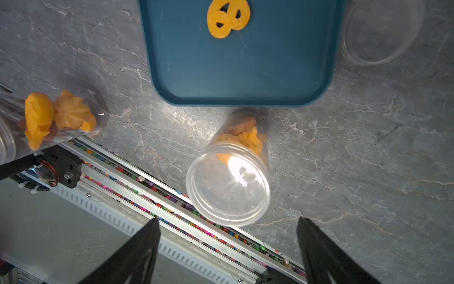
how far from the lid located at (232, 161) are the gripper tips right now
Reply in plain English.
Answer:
Measured at the fingertips, my distance to the lid located at (232, 161) is 0.045 meters.
